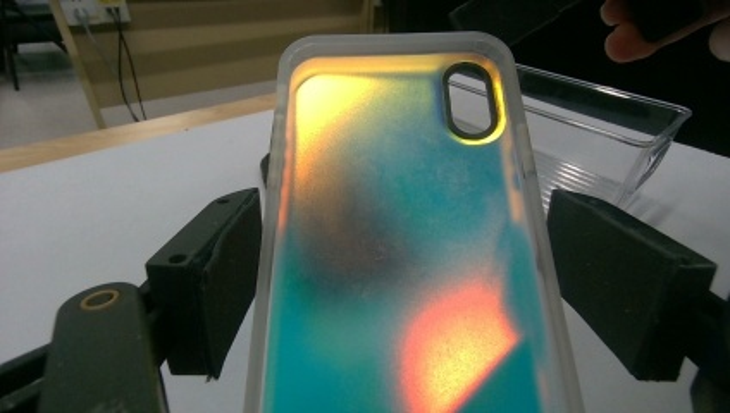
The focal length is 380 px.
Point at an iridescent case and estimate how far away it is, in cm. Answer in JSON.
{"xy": [408, 322], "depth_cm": 7.9}
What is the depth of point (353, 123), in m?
0.100
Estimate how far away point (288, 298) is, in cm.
8.1
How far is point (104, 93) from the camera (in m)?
1.214
